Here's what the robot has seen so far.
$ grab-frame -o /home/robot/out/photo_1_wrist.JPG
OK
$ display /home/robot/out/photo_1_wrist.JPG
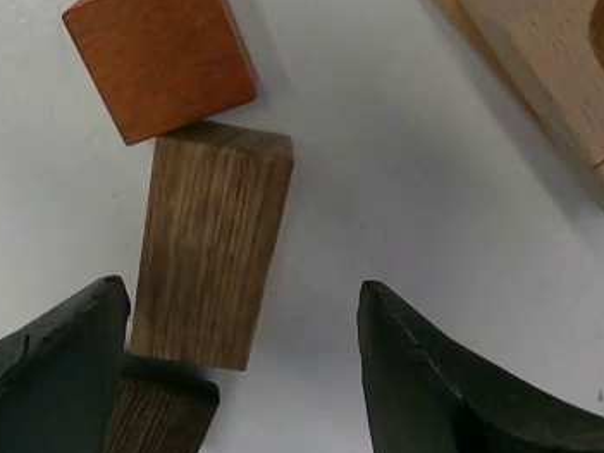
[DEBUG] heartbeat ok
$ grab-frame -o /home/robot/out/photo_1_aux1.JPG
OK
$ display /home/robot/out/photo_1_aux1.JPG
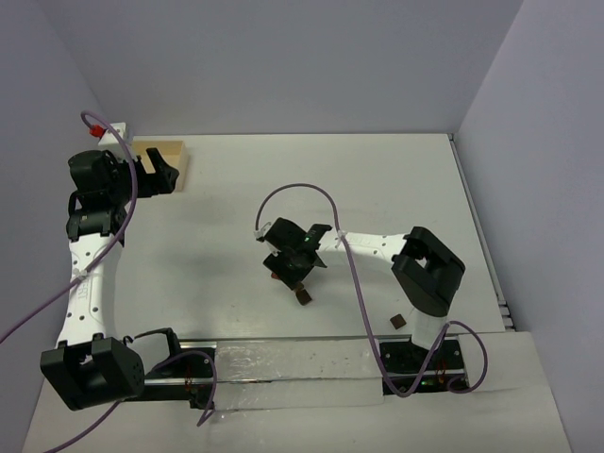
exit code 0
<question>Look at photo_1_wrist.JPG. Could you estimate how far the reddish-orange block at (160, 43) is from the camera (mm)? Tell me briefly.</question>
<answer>129 mm or so.</answer>
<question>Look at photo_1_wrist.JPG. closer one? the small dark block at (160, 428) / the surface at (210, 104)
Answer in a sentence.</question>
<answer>It's the surface at (210, 104).</answer>
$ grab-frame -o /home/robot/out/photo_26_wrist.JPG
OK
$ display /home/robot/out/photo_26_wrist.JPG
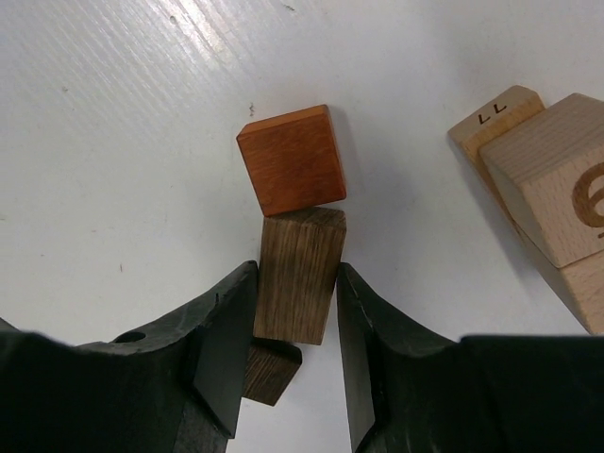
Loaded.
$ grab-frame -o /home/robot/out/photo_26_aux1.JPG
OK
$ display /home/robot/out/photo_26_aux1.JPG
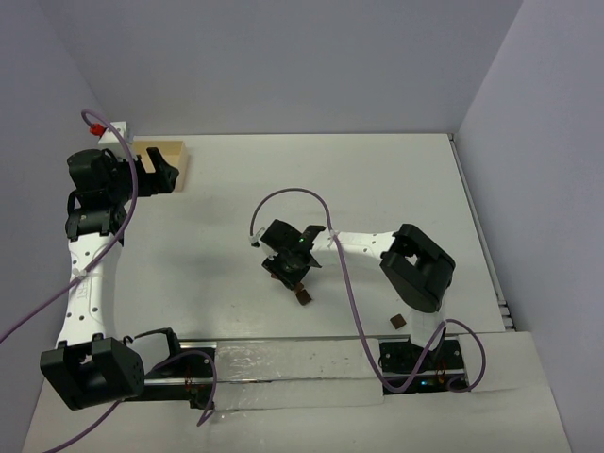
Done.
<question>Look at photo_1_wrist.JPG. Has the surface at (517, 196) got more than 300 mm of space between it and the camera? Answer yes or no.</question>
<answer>no</answer>
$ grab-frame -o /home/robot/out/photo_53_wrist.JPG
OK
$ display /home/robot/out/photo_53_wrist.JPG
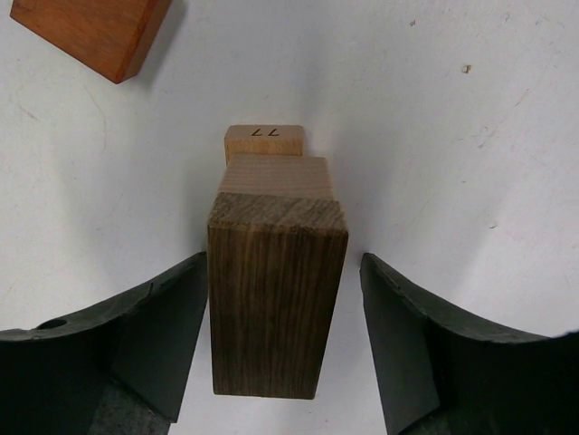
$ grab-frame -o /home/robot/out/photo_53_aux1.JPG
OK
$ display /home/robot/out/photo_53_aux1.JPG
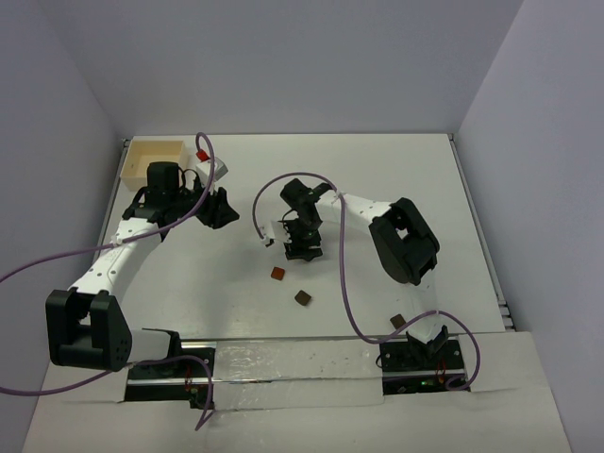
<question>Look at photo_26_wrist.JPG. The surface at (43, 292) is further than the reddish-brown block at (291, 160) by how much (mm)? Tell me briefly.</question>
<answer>Close to 52 mm.</answer>
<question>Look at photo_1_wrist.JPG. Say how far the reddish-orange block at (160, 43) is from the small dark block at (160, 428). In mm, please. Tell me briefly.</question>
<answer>Approximately 99 mm.</answer>
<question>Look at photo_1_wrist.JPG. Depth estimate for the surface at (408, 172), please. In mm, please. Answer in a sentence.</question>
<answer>Its depth is about 161 mm.</answer>
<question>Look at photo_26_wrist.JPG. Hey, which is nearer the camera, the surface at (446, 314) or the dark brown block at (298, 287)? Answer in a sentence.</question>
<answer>I'd say the dark brown block at (298, 287).</answer>
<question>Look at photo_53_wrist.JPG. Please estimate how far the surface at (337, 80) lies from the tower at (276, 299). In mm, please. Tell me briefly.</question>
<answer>Estimated: 72 mm.</answer>
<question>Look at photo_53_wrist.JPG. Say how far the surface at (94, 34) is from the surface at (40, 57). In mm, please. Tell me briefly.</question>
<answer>Somewhere around 30 mm.</answer>
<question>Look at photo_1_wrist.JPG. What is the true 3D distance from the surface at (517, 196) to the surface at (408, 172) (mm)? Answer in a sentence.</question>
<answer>I get 28 mm.</answer>
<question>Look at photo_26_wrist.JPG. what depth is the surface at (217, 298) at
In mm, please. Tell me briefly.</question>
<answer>Somewhere near 103 mm.</answer>
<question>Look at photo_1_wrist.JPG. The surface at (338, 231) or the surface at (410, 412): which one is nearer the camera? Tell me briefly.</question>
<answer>The surface at (410, 412), it seems.</answer>
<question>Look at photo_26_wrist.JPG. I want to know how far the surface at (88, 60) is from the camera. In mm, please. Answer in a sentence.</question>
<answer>The surface at (88, 60) sits about 119 mm away.</answer>
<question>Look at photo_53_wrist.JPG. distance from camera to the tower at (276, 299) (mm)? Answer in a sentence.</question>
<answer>The camera is 84 mm from the tower at (276, 299).</answer>
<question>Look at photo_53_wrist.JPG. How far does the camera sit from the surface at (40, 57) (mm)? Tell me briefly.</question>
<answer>Around 110 mm.</answer>
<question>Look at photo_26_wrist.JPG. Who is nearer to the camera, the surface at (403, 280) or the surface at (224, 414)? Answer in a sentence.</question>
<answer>The closer one is the surface at (224, 414).</answer>
